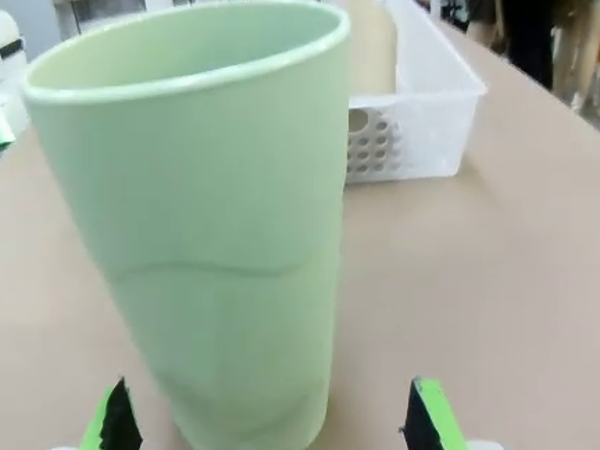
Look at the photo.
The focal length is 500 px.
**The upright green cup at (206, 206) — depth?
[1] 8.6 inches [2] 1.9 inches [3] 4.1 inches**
3

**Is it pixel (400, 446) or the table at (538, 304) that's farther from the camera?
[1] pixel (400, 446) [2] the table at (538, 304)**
2

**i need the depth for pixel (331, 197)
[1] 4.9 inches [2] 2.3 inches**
1

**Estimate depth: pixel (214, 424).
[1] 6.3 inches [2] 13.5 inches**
1

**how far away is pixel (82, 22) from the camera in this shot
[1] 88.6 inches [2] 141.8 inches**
2

